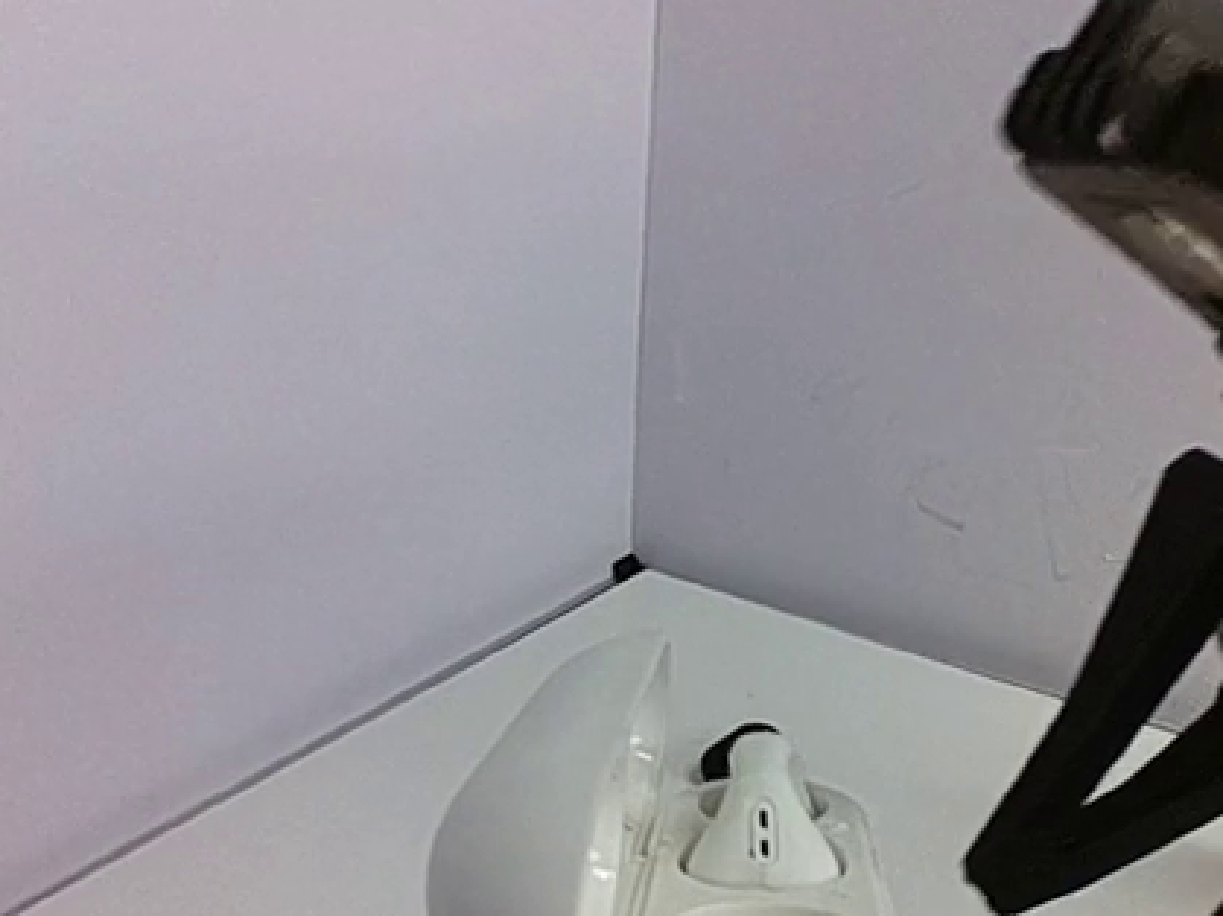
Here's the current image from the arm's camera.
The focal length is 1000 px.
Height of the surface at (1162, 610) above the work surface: 32.6 centimeters
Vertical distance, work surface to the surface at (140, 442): 23.1 centimeters
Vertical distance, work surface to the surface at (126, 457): 22.5 centimeters
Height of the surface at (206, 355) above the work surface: 27.2 centimeters
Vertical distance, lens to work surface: 38.9 centimeters
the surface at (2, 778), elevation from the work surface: 6.8 centimeters
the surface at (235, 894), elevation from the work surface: 0.0 centimeters
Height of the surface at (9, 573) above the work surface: 18.3 centimeters
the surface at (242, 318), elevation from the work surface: 29.0 centimeters
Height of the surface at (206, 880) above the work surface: 0.0 centimeters
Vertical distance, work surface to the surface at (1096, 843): 28.5 centimeters
